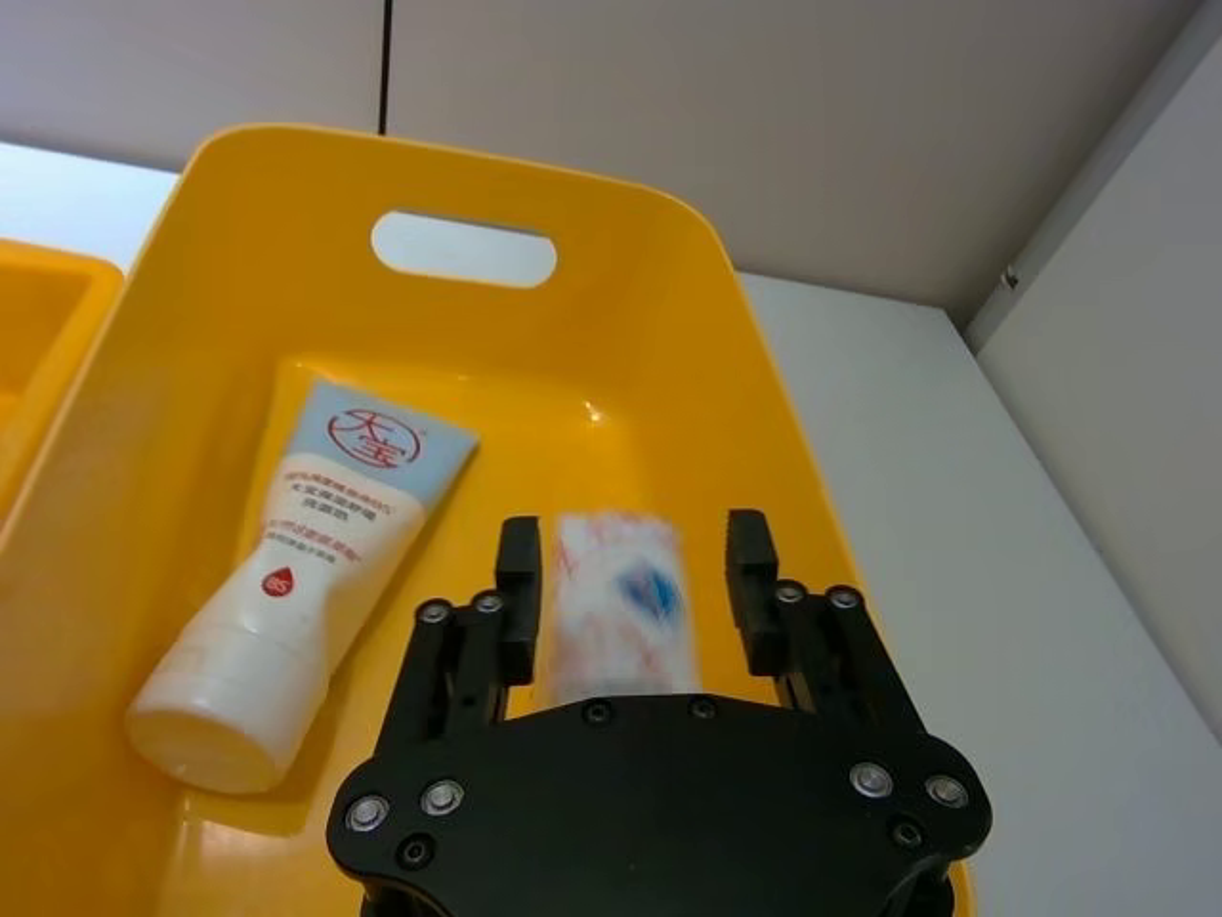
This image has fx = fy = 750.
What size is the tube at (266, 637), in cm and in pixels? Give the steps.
Actual size ≈ 14.8 cm
Endpoints: (185, 780), (399, 408)
Size in pixels = √((399 - 185)² + (780 - 408)²) = 429 px
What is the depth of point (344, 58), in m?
0.368
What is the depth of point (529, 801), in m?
0.104
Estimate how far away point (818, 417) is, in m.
0.387
